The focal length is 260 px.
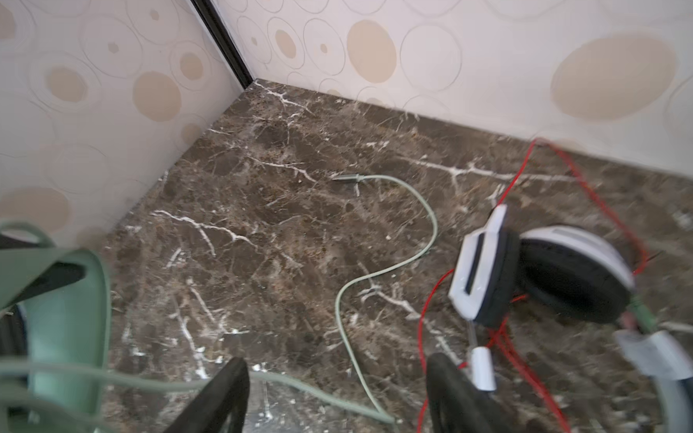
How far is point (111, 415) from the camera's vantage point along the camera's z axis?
369 mm

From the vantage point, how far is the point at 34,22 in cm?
43.8

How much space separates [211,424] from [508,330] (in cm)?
33.4

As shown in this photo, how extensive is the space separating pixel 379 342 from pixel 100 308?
28.2 cm

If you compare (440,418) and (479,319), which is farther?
(479,319)

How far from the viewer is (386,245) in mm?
394

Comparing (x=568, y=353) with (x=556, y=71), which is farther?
(x=556, y=71)

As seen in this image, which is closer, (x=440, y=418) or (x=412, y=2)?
(x=440, y=418)

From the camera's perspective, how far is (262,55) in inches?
25.95

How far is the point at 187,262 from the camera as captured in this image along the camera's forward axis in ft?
1.551

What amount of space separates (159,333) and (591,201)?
2.169 ft

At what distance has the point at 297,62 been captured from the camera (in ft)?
1.996

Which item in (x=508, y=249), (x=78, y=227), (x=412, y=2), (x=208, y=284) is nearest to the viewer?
(x=508, y=249)

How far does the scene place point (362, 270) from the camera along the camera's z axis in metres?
0.385

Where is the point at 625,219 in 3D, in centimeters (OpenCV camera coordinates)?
(34.4, 0.4, 33.4)

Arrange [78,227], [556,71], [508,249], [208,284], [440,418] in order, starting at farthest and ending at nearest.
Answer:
[78,227]
[208,284]
[556,71]
[508,249]
[440,418]

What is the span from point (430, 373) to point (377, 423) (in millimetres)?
261

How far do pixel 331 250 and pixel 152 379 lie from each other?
0.323 metres

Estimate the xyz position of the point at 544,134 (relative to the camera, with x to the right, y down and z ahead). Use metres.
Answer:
(0.301, -0.117, 0.410)

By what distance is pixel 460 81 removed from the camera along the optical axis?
0.427m

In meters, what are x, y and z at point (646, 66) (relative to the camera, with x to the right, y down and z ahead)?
(0.325, -0.153, 0.296)

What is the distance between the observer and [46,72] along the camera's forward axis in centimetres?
46.6

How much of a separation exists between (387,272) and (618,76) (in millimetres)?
348
